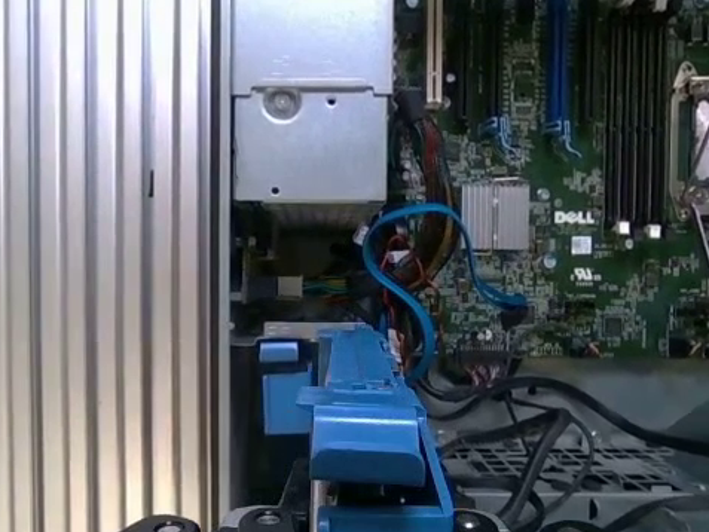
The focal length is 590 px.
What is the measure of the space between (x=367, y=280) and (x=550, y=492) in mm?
151

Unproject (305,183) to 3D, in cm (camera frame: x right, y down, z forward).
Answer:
(-2.0, -3.3, 24.1)

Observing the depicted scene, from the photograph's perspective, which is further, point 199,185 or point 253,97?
point 199,185

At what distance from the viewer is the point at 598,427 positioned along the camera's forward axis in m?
0.409

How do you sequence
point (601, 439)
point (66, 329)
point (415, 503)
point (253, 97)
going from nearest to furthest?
point (415, 503) < point (253, 97) < point (66, 329) < point (601, 439)

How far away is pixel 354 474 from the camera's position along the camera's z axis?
0.350 ft

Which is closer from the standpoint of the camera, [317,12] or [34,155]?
[317,12]

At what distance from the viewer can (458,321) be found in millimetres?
393

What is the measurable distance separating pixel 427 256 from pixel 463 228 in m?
0.030

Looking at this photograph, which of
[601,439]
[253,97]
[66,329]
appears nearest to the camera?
[253,97]

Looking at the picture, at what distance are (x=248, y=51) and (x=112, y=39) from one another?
0.675 ft

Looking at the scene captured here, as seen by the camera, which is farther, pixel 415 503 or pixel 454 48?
pixel 454 48

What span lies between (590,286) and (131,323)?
0.307 meters

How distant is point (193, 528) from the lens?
0.107 m

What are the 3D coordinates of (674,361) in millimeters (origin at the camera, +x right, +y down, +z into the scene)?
(219, 67, 418)

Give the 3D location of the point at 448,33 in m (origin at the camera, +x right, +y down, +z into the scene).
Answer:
(0.059, -0.149, 0.393)

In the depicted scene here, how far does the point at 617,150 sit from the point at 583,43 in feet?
0.239

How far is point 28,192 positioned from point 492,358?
12.93 inches

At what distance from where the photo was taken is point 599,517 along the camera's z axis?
31.6 cm

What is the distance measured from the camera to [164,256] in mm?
387

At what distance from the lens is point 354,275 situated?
34.2 cm

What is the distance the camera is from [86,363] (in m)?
0.380

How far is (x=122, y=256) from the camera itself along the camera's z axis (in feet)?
1.265
